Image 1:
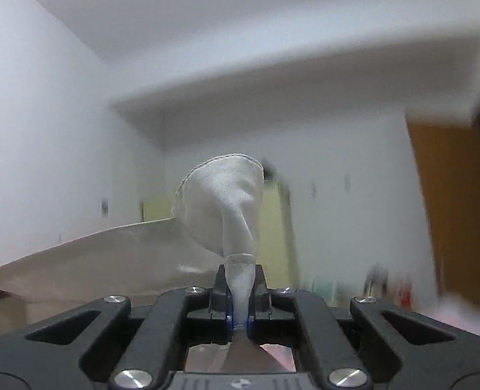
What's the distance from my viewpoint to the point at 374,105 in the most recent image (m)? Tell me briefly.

About 2.77m.

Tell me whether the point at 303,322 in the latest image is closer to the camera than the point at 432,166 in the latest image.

Yes.

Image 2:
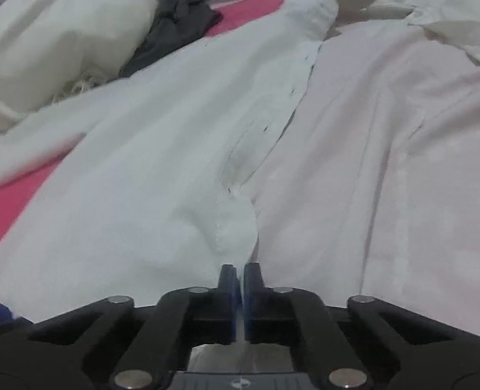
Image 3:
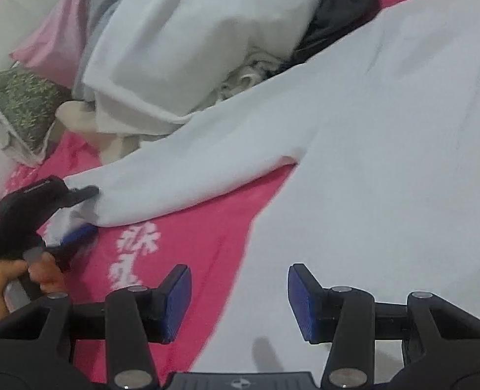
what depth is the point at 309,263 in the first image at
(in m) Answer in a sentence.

The depth is 2.68m.

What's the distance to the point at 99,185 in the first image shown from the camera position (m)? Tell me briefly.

2.28m, roughly.

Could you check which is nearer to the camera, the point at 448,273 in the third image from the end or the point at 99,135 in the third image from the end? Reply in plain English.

The point at 448,273 in the third image from the end, I think.

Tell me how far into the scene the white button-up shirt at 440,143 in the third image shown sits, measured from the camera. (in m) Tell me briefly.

Approximately 0.22m.

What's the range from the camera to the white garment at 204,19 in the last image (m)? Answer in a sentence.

I'd say 0.34m.

